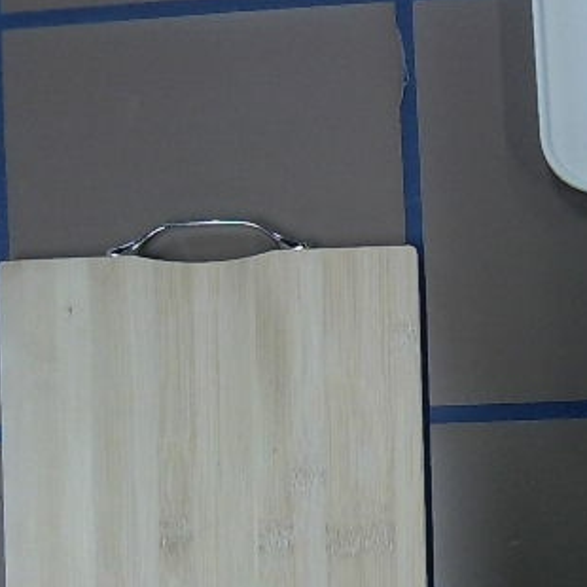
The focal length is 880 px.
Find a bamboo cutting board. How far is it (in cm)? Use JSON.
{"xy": [213, 419], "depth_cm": 50.5}
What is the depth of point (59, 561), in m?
0.51
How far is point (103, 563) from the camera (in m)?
0.51
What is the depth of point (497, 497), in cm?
49.6
